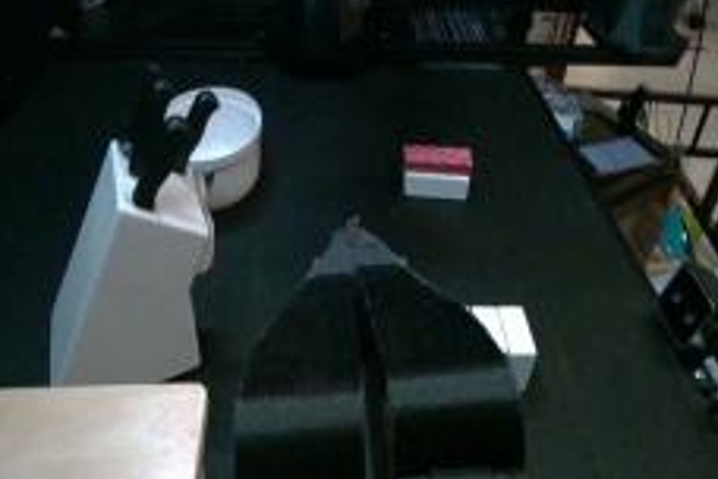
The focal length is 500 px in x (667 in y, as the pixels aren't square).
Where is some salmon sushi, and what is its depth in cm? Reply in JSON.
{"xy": [439, 168], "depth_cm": 52.6}
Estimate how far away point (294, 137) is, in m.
0.595
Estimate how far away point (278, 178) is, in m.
0.545
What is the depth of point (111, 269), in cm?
31.4
